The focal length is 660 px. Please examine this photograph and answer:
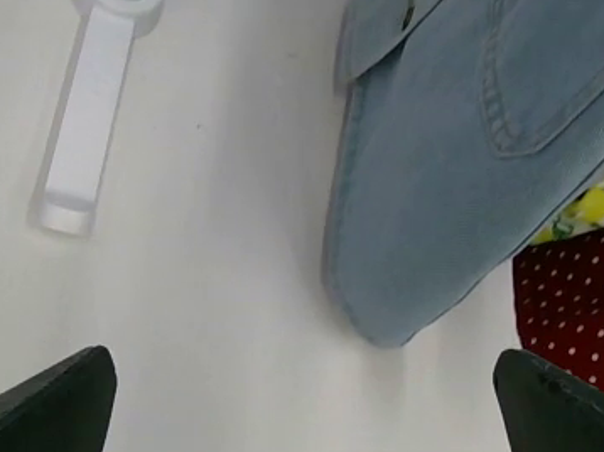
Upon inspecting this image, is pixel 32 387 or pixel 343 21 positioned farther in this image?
pixel 343 21

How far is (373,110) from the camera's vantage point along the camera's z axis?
47.8cm

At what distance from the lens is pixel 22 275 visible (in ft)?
1.225

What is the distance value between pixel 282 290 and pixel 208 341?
6.3cm

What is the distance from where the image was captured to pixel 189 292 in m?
0.414

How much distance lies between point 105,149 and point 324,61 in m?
0.200

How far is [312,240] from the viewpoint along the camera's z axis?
18.36 inches

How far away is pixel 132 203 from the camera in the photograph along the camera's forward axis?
0.418 meters

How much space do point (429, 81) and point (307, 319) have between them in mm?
174

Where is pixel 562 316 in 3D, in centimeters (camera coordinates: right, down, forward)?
(13.6, 4.7, 33.8)

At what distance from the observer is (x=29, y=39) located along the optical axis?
16.72 inches

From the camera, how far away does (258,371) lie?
41.5cm

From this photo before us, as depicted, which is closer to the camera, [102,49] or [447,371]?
[102,49]

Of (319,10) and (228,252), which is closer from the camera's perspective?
(228,252)

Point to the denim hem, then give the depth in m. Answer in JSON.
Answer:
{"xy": [453, 194], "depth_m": 0.332}

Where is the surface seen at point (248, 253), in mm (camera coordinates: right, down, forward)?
(-35, 19, 441)

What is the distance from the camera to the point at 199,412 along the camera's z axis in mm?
390

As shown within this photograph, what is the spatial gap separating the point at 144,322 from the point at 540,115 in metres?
0.251
